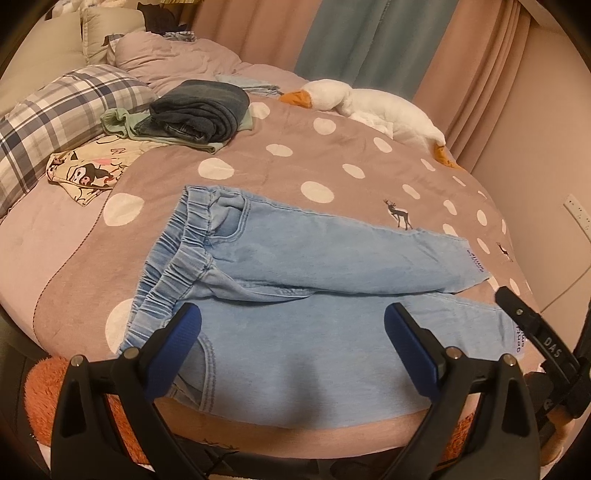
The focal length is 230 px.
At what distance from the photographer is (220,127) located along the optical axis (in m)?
0.415

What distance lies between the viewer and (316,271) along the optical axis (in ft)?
0.873

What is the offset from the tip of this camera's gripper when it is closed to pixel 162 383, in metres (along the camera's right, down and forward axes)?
(-0.051, 0.019, -0.068)

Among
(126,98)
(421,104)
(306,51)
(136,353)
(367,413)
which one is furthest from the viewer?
(421,104)

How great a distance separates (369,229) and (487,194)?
0.923 metres

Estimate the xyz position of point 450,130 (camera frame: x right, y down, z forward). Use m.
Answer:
(1.099, -0.795, 1.197)

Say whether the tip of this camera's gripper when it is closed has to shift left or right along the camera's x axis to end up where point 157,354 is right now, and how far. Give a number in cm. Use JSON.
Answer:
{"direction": "left", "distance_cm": 5.1}

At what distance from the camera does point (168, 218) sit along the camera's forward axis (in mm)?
275

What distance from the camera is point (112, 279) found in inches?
7.49

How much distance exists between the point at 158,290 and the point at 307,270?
0.537ft

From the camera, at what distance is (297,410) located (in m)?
0.159

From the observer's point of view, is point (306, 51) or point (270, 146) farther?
point (306, 51)

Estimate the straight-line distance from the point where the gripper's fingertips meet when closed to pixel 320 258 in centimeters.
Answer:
15.7

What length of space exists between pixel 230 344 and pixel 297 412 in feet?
0.282

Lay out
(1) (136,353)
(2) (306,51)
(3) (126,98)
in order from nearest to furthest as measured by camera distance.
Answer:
(1) (136,353), (3) (126,98), (2) (306,51)

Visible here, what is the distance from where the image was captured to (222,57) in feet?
2.774

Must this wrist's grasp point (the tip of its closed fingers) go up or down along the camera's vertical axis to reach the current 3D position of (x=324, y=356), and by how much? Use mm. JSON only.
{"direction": "down", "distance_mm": 82}

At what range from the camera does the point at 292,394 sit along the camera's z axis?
169mm

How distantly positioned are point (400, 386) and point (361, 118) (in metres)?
0.877

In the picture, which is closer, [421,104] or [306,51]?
[306,51]

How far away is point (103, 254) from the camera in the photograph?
20.2cm

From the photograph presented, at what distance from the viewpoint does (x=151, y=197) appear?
29.0 centimetres

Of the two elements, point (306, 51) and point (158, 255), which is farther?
point (306, 51)

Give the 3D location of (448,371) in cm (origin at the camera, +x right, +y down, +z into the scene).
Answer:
(5.3, 4.5, 5.6)

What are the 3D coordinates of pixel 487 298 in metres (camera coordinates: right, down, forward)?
(0.441, 0.131, 0.371)

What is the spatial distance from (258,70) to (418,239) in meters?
1.093

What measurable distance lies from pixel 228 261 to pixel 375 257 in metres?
0.205
